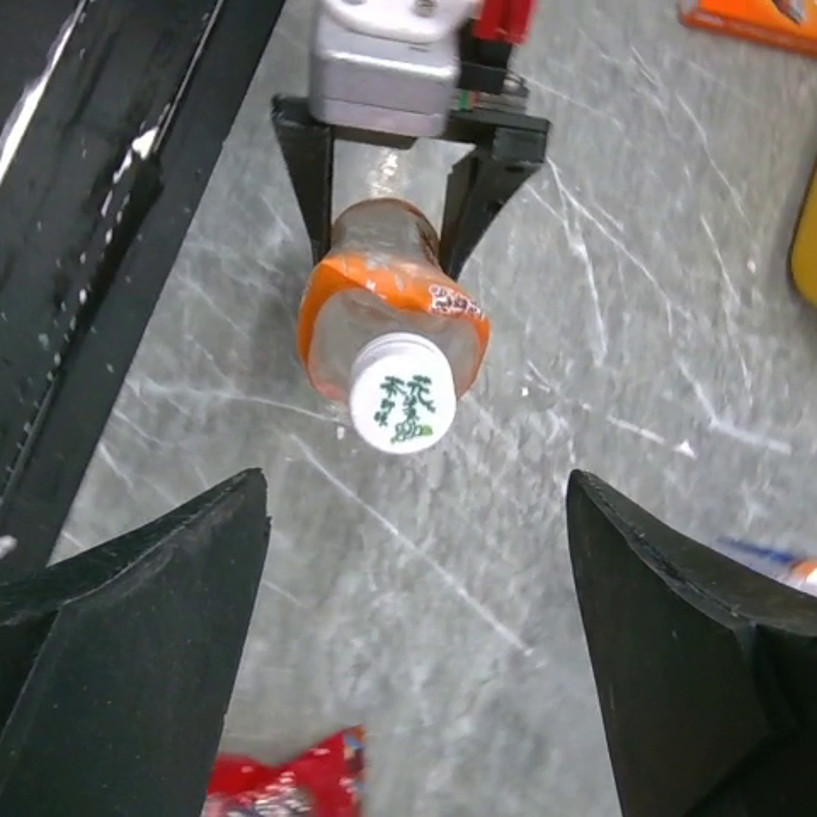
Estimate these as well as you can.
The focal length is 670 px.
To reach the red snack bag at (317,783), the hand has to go left.
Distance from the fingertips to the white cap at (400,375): 4.0 centimeters.
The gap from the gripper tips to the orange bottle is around 5.5 centimeters.
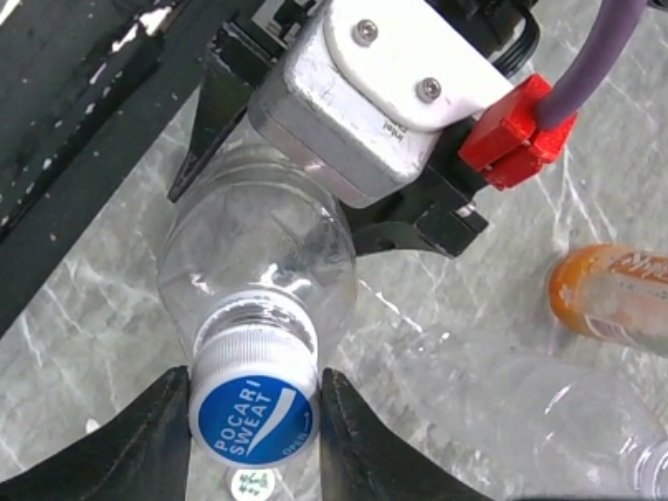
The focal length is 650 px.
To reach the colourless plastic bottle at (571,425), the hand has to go right.
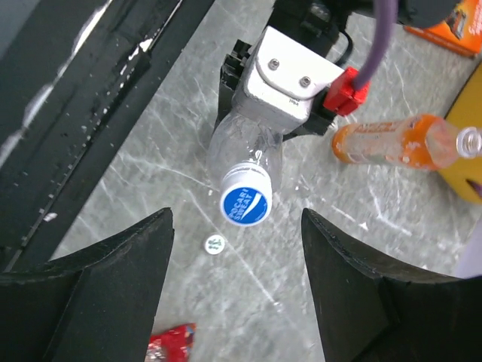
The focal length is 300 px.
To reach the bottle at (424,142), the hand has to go right.
